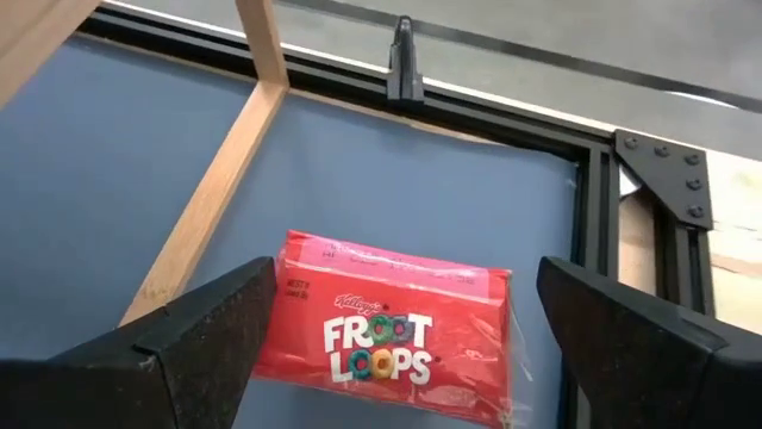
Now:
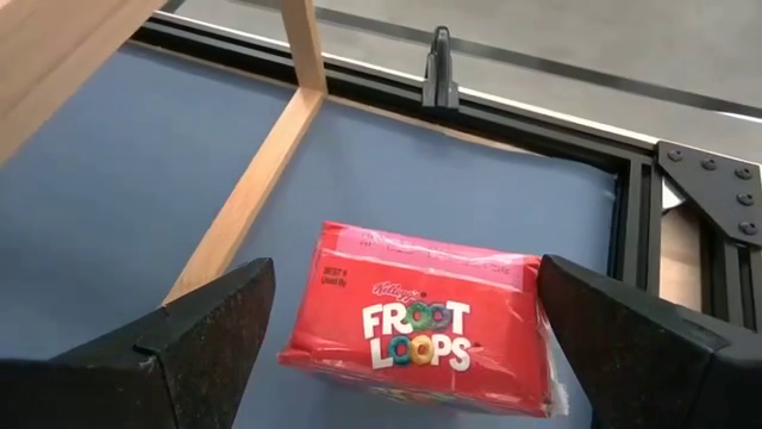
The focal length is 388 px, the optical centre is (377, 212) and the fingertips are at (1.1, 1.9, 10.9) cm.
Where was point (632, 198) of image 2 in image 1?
[592, 186]
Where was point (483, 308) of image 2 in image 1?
[446, 320]
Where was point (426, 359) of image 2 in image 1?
[386, 373]
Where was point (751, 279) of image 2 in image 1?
[699, 259]
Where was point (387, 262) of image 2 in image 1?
[350, 274]
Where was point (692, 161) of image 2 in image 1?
[646, 148]
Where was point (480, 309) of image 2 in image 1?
[443, 321]
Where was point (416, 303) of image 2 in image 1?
[378, 316]
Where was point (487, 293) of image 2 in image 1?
[451, 305]
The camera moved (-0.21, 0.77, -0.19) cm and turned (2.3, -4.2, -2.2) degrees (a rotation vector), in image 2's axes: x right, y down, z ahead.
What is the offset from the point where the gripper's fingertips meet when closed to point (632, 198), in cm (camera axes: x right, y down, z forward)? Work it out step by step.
Same point in image 1: (592, 186)
Lens distortion: small
With the camera's turn undone = (592, 186) rotated by (-2.3, 4.2, 2.2) degrees = (631, 210)
Disparity in y = 210 - 198 = 12 px
Pixels from centre = 210 - 212 = -2 px
Depth = (focal length * move down - pixels from centre * move ahead) / disparity = (388 * 0.77 - (-2) * (-0.19)) / 12 = (298.76 - 0.38) / 12 = 298.38 / 12 = 24.9 cm
Right of the camera ~ 16.6 cm
Down from the camera ~ -0.9 cm
From the fingertips = (right, down, depth) - fingertips = (16.6, -0.9, 24.9) - (1.1, 1.9, 10.9) = (15.5, -2.8, 14.0) cm
Between the fingers? no
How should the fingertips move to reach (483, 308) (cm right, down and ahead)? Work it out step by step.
Same point in image 1: (446, 320)
Lens distortion: small
With the camera's turn undone = (446, 320) rotated by (-2.3, 4.2, 2.2) degrees = (472, 342)
Disparity in y = 342 - 308 = 34 px
Pixels from centre = 342 - 212 = 130 px
Depth = (focal length * move down - pixels from centre * move ahead) / disparity = (388 * 0.77 - 130 * (-0.19)) / 34 = (298.76 - (-24.7)) / 34 = 323.46 / 34 = 9.5 cm
Right of the camera = (x - centre x) * depth / focal length = (483 - 377) * 9.5 / 388 = 2.6 cm
Down from the camera = (y - centre y) * depth / focal length = (308 - 212) * 9.5 / 388 = 2.4 cm
From the fingertips = (right, down, depth) - fingertips = (2.6, 2.4, 9.5) - (1.1, 1.9, 10.9) = (1.5, 0.5, -1.4) cm
Between the fingers? yes
